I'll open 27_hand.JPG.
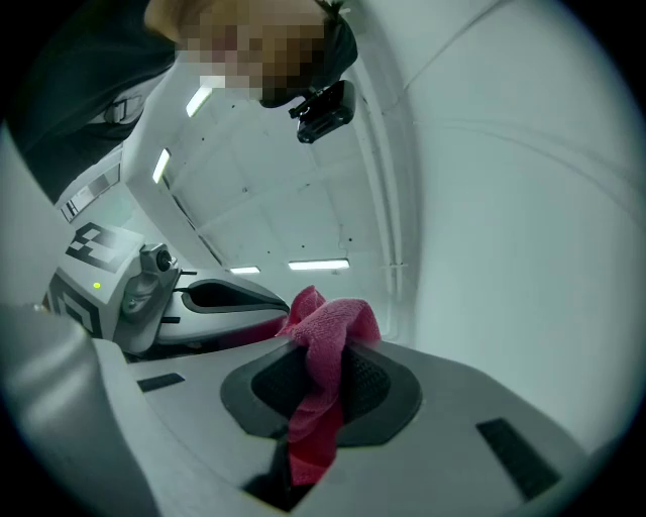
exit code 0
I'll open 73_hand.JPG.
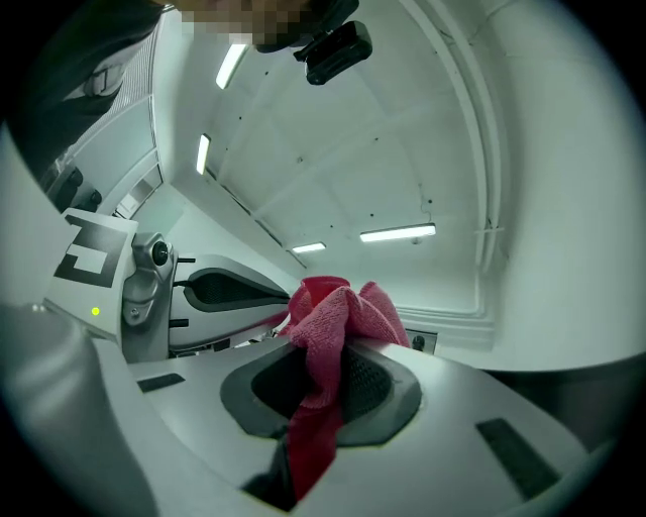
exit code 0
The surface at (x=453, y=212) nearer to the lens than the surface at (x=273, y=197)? Yes
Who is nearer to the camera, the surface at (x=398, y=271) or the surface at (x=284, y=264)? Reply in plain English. For the surface at (x=398, y=271) versus the surface at (x=284, y=264), closer to the camera is the surface at (x=398, y=271).
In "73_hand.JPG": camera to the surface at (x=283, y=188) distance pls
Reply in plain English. Looking through the camera, the surface at (x=283, y=188) is about 2.92 m away.
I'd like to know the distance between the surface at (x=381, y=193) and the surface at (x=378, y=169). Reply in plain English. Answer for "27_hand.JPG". The straight-line distance between the surface at (x=381, y=193) and the surface at (x=378, y=169) is 0.26 m.
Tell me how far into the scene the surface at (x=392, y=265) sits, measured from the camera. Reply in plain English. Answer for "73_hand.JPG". The surface at (x=392, y=265) sits 3.20 m from the camera.
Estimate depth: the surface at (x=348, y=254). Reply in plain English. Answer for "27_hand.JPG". Measured from the camera, the surface at (x=348, y=254) is 2.89 m away.
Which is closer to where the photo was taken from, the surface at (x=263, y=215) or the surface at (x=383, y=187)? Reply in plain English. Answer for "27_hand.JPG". In the comparison between the surface at (x=263, y=215) and the surface at (x=383, y=187), the closer to the camera is the surface at (x=383, y=187).
